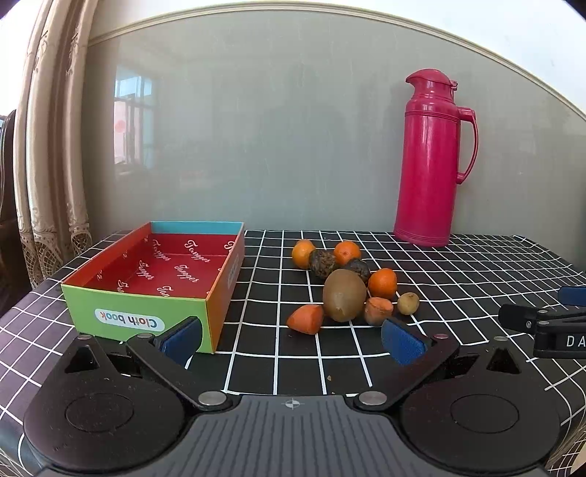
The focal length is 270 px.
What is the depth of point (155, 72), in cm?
48.4
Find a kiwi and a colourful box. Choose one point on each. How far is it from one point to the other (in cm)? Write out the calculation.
Kiwi: at (344, 288), depth ~ 27.9 cm
Colourful box: at (165, 274), depth ~ 36.6 cm
Offset across the image ~ 23.8 cm
Depth offset = 36.6 - 27.9 = 8.7 cm
Straight-line distance = sqrt(offset across the image**2 + depth offset**2) = sqrt(23.8**2 + 8.7**2) = 25.3 cm
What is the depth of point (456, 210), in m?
0.631
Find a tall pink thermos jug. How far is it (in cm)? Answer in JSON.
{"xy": [430, 176], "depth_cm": 49.4}
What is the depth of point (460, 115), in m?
0.442
